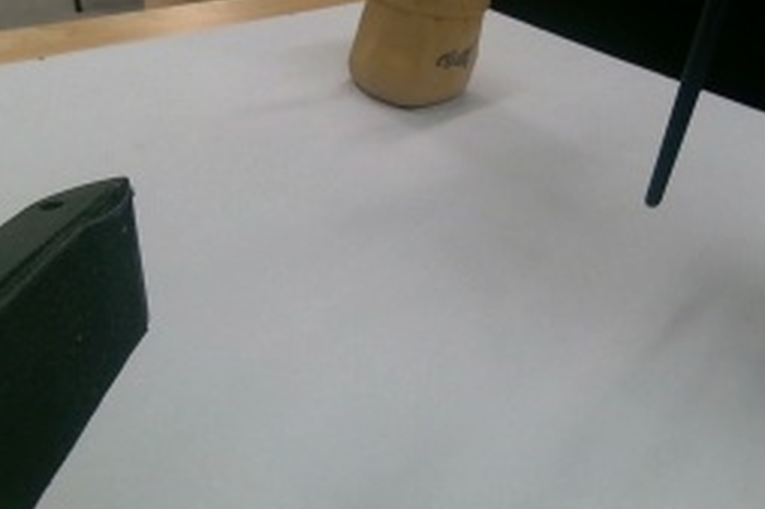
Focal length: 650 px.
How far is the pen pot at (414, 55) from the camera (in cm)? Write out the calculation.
Real span: about 7.6 cm
Edges: (361, 18), (478, 47)
Span in the image = sqrt((478 - 361)^2 + (47 - 18)^2) = 121 px
Depth = focal length * real span / span in the image = 650 * 7.6 / 121 = 40.8 cm
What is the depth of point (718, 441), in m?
0.223
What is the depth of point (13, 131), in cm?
31.2
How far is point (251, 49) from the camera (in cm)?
44.7
